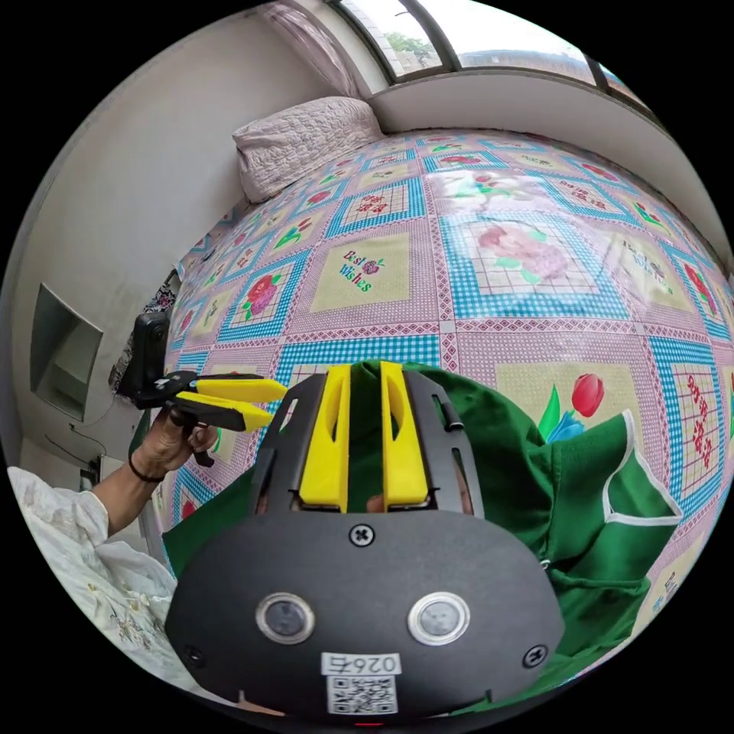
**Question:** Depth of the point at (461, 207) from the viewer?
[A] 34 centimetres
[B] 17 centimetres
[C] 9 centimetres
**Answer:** [A]

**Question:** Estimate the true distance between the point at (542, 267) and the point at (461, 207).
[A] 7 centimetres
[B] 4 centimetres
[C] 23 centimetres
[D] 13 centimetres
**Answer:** [C]

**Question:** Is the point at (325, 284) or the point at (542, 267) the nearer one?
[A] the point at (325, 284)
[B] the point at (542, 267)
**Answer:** [B]

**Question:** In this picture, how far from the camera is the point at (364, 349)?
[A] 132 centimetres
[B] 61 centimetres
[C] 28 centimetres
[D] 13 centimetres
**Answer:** [C]

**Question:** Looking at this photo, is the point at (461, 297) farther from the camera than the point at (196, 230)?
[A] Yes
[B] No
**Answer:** [B]

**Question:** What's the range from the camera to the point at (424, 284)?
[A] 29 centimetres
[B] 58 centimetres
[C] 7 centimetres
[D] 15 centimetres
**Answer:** [A]

